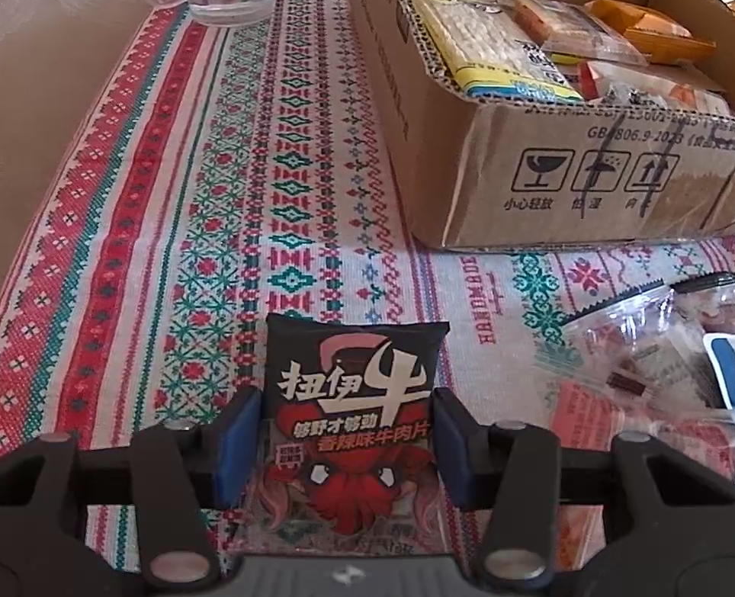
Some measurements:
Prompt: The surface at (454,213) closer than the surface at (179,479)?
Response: no

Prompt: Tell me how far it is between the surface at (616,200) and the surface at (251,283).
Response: 14.1 centimetres

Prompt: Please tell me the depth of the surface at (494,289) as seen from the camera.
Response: 21.0 centimetres

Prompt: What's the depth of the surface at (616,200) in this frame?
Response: 20.2 centimetres

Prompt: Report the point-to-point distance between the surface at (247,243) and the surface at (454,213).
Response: 7.7 centimetres

